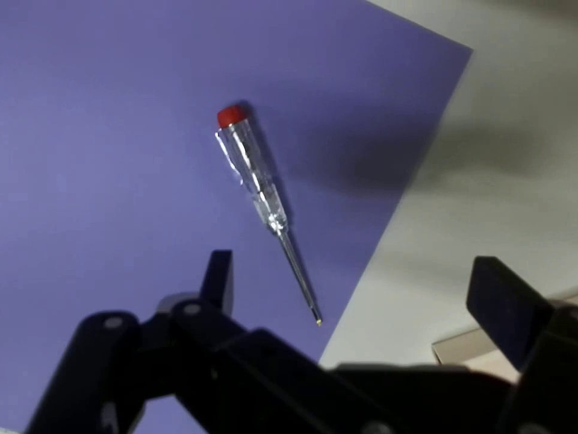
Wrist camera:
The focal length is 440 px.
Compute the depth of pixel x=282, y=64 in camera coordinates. 24.0 cm, roughly.
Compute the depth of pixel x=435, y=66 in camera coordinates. 24.1 cm, roughly.
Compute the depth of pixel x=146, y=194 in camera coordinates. 25.8 cm, roughly.
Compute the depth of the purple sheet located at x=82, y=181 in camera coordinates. 25.6 cm, roughly.
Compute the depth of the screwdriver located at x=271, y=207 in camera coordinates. 25.2 cm, roughly.
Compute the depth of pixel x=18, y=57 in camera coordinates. 23.6 cm, roughly.
